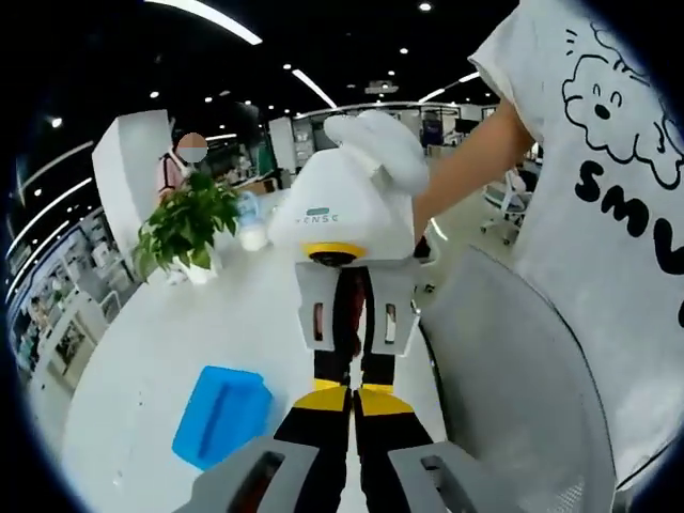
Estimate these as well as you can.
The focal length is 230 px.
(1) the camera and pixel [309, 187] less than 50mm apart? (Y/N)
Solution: N
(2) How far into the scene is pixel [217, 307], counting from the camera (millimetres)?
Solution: around 508mm
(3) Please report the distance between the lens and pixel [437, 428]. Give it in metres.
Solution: around 0.231m
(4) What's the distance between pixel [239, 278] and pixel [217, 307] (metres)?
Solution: around 0.122m
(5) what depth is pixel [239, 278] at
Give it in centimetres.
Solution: around 60.2cm
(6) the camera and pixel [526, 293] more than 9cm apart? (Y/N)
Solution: Y
